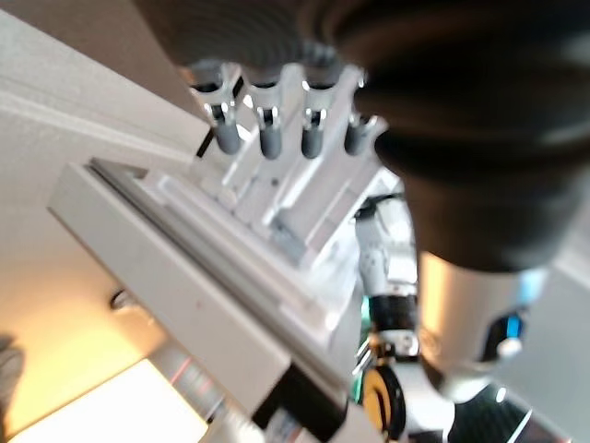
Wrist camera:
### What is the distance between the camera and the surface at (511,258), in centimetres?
Around 6.7 cm.

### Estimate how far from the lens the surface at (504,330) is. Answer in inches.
About 3.3 in from the camera.

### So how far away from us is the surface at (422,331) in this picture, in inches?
Roughly 4.1 in.

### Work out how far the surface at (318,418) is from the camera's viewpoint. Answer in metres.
Roughly 0.149 m.

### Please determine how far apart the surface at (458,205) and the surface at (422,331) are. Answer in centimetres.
My estimate is 5.7 cm.

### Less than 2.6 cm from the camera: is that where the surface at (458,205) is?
No.

